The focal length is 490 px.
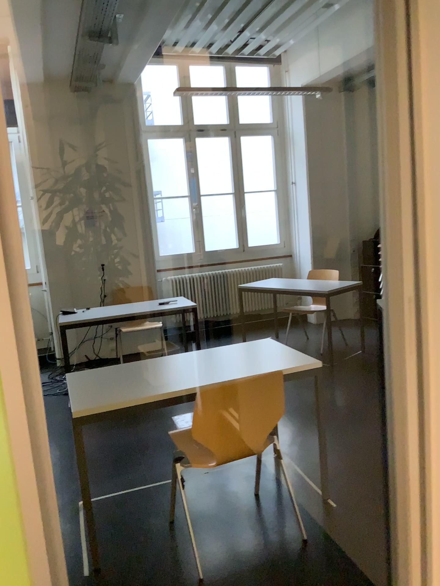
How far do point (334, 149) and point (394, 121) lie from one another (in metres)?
0.35

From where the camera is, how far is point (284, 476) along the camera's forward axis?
2.58m

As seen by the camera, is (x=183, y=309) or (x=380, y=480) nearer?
(x=380, y=480)

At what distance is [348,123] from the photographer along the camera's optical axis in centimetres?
161

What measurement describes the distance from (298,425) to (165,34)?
10.2 ft

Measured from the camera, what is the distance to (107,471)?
292 cm

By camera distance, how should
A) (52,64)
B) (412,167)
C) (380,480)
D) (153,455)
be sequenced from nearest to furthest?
(412,167)
(380,480)
(153,455)
(52,64)

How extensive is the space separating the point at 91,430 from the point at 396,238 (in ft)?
9.10

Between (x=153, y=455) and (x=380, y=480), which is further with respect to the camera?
(x=153, y=455)

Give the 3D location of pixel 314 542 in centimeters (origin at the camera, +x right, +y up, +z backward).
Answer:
(42, -113, -215)

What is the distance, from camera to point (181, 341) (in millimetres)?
4758

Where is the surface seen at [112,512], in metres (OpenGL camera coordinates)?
(-0.54, -1.16, -2.49)

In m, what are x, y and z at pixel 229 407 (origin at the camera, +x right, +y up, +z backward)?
(0.04, -0.49, -1.98)

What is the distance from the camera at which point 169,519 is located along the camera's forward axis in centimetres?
241

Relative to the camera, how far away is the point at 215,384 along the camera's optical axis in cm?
197

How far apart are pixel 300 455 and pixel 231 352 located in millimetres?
653

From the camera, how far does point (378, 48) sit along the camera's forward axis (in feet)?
4.44

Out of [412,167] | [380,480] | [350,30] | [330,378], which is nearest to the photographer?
[412,167]

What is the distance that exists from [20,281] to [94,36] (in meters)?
3.41

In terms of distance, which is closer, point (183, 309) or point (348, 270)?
point (348, 270)

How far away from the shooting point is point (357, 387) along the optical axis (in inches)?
69.7

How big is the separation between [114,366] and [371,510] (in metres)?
1.41

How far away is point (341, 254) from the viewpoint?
1.76 meters
